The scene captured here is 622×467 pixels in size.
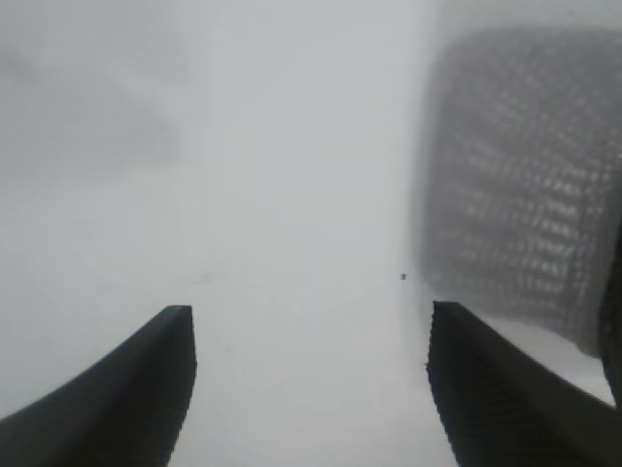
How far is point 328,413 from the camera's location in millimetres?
300

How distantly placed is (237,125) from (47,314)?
0.501ft

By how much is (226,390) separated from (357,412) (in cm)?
7.8

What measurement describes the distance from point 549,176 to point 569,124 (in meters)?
0.028

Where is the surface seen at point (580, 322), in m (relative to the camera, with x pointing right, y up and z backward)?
(0.148, -0.057, -0.284)

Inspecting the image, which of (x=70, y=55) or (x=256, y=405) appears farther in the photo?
(x=256, y=405)

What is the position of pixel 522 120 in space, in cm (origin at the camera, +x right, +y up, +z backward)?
(10.5, 5.2, -25.7)

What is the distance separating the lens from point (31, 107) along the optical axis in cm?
25.6

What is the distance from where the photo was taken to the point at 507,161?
0.262 m

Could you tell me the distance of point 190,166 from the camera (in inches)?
10.37

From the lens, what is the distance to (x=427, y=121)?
0.257 meters

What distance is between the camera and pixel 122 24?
0.807ft

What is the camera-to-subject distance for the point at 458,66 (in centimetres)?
25.0

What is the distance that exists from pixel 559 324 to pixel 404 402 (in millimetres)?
99

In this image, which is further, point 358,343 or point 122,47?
point 358,343

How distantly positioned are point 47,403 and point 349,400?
243mm

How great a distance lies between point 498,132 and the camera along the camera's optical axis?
25.9 centimetres

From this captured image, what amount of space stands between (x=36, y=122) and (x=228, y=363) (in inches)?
6.50

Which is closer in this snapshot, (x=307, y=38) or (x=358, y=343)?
(x=307, y=38)

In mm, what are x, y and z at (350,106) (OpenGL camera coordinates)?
(17, 59, -255)

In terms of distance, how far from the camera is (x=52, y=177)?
26.5cm
